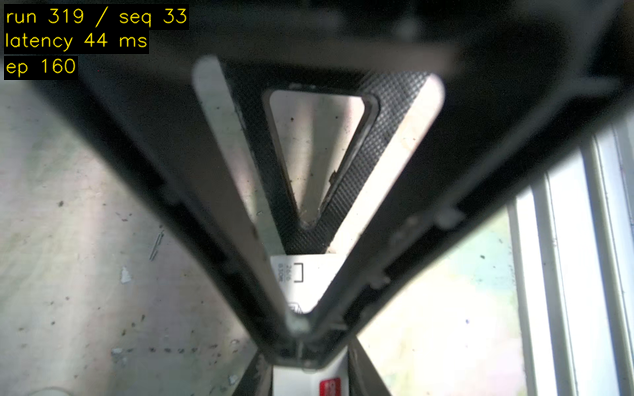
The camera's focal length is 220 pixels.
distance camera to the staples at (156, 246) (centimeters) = 10
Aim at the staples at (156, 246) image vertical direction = up
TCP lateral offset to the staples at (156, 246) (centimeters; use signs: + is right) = -7
